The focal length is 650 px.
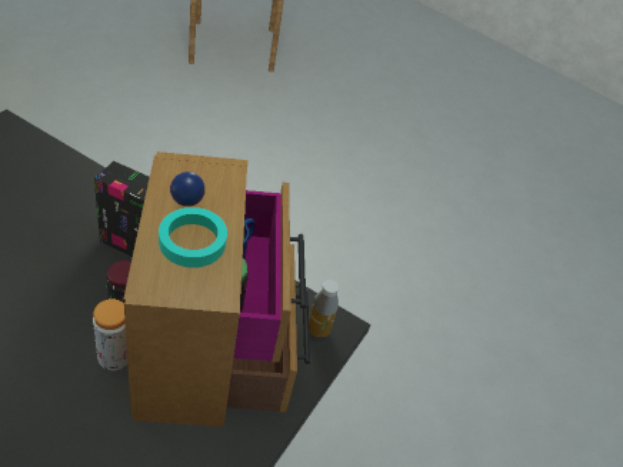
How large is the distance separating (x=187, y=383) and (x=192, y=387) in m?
0.014

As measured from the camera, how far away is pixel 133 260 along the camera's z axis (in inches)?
37.87

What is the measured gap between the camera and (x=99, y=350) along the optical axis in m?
1.167

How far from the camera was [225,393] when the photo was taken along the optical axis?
1088 millimetres

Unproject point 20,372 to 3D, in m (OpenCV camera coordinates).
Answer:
(-0.535, 0.255, 1.172)

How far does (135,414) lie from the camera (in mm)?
1134

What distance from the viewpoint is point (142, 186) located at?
1284mm

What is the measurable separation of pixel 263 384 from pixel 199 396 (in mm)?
111

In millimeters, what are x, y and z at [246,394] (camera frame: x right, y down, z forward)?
(-116, 282, 1149)

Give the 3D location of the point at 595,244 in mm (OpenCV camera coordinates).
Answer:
(1070, 41, 2592)

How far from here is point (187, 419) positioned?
1.149 m

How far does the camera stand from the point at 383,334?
2.130m

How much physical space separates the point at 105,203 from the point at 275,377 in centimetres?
51.6

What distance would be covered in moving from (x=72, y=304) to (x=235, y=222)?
0.460 metres

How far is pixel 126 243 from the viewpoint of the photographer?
4.509 ft

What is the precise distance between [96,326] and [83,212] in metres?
0.431

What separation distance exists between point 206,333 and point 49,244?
1.978 feet

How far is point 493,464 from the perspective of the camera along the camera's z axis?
1.890m
